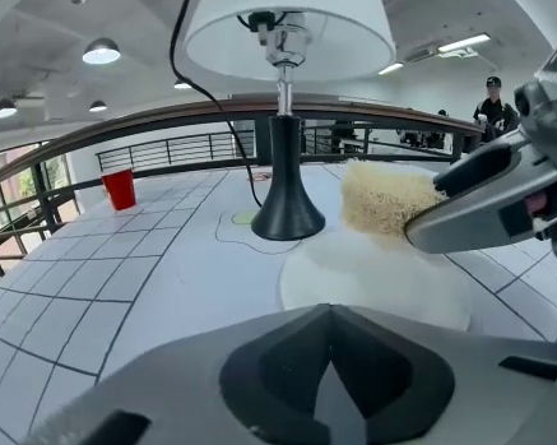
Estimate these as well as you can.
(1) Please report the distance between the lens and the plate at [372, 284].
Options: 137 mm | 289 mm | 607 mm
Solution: 137 mm
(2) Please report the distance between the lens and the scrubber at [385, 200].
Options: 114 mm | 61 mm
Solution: 114 mm
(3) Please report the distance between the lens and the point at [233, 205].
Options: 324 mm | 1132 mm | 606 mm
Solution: 324 mm
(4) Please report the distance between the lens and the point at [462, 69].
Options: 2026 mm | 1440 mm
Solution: 2026 mm
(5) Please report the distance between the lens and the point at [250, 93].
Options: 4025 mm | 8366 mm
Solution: 4025 mm
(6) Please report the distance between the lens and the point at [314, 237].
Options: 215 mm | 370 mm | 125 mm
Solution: 215 mm
